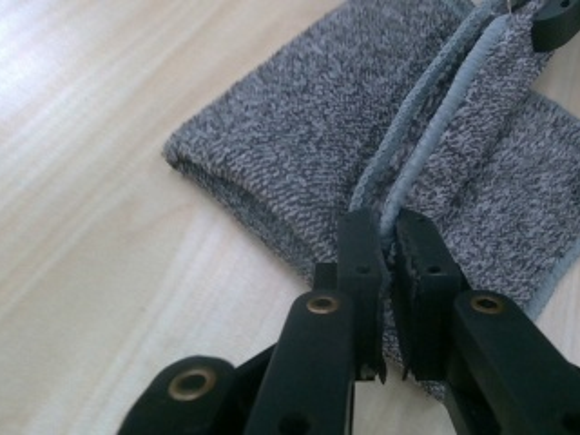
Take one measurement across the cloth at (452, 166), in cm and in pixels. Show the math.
Real size ≈ 14.2 cm
Edges: (298, 36), (568, 264)
Size in pixels = sqrt((568 - 298)^2 + (264 - 36)^2) = 353 px
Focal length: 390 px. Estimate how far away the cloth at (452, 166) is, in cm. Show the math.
Depth = focal length * real size / size in pixels = 390 * 14.2 / 353 = 15.7 cm
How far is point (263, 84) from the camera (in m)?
0.14
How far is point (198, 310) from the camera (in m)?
0.14
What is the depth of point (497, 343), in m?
0.06
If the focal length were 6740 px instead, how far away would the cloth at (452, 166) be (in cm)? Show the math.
Depth = focal length * real size / size in pixels = 6740 * 14.2 / 353 = 271.1 cm
